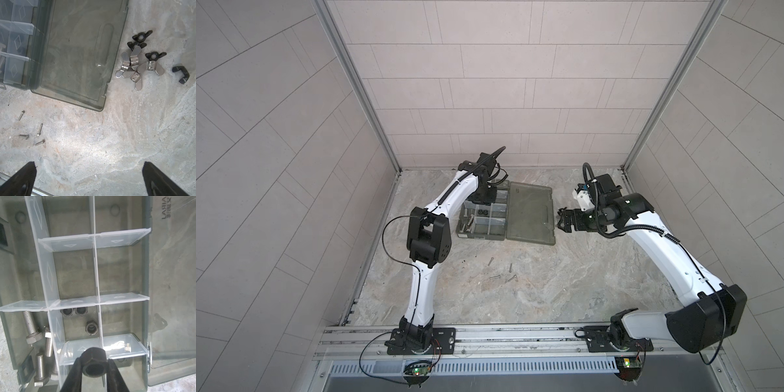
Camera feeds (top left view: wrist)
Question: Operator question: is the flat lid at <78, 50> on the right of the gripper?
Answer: No

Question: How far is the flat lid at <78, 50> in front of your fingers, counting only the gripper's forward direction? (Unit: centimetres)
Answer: ~26.4 cm

